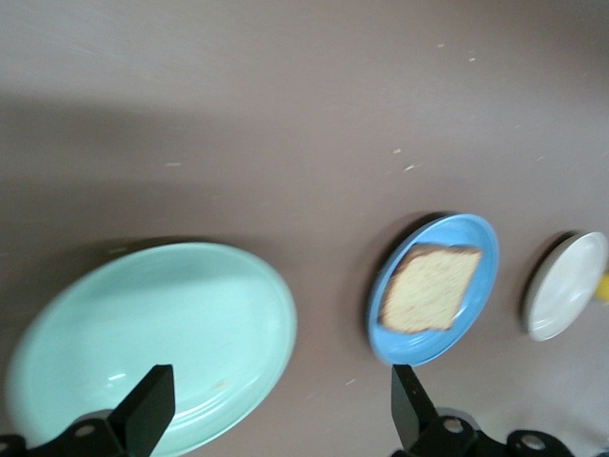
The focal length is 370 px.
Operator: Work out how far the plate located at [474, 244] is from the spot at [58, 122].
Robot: 41.2 centimetres.
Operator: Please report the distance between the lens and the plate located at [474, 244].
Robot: 43.1 centimetres.
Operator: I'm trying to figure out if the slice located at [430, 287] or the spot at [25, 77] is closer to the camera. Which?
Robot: The spot at [25, 77].
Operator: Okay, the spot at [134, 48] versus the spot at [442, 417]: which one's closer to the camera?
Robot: The spot at [442, 417].
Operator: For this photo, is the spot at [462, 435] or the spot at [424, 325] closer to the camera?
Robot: The spot at [462, 435].
